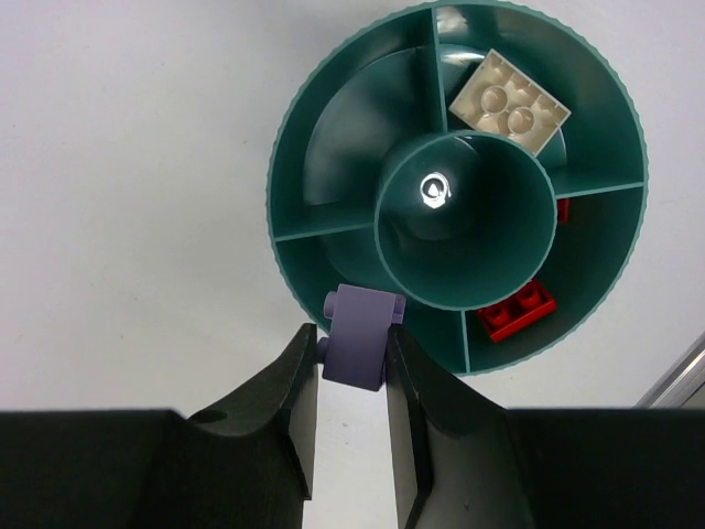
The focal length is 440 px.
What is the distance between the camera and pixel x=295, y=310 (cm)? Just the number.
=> 28.8
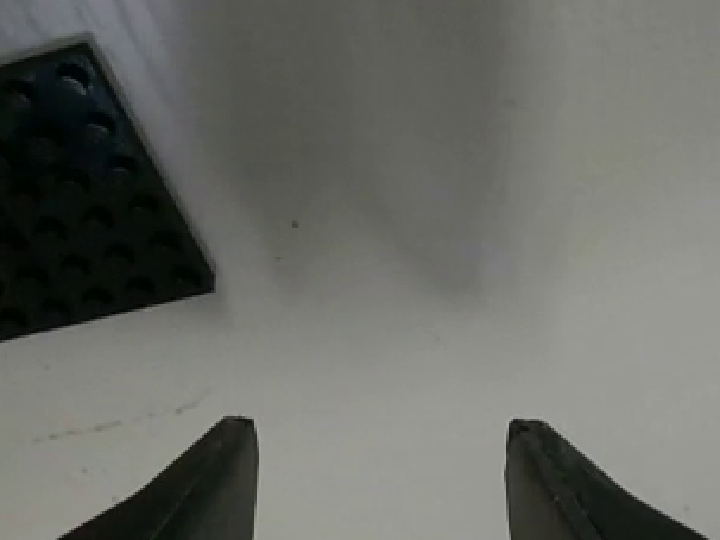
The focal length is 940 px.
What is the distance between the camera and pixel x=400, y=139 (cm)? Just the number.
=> 14.0
